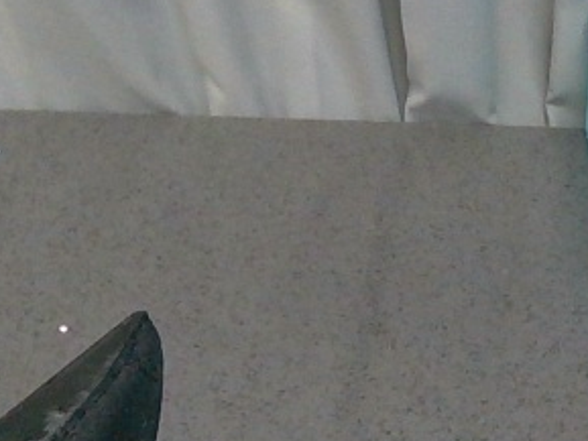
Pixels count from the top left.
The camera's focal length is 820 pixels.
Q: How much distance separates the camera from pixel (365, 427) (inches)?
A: 16.6in
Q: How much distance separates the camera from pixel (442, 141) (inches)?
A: 25.4in
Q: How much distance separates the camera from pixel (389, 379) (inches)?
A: 17.6in
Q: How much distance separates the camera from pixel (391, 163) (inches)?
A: 24.6in
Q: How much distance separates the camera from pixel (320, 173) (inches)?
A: 24.4in
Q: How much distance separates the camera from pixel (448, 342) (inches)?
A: 18.3in
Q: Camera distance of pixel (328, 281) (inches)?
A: 20.3in
